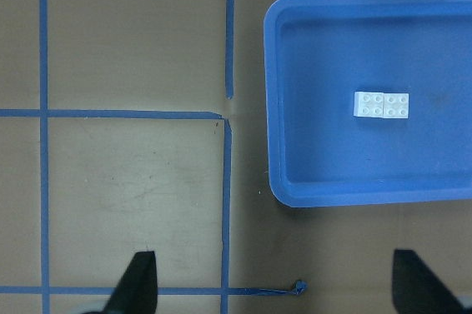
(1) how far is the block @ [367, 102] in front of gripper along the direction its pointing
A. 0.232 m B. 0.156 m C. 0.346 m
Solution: C. 0.346 m
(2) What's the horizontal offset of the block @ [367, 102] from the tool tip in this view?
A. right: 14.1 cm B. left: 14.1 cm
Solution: A. right: 14.1 cm
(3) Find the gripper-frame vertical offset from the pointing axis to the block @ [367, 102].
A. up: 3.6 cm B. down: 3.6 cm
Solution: A. up: 3.6 cm
